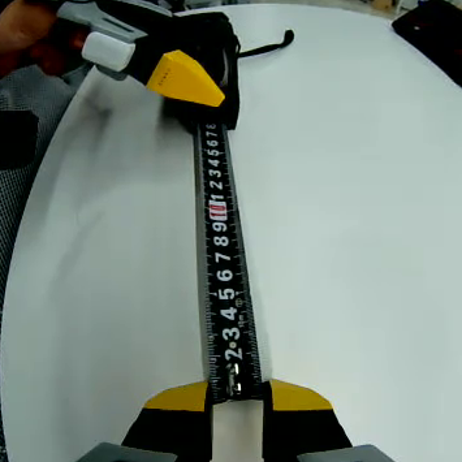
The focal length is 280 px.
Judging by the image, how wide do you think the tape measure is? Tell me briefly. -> Around 0.9 inches across.
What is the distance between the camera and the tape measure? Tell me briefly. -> 4.2 inches, roughly.
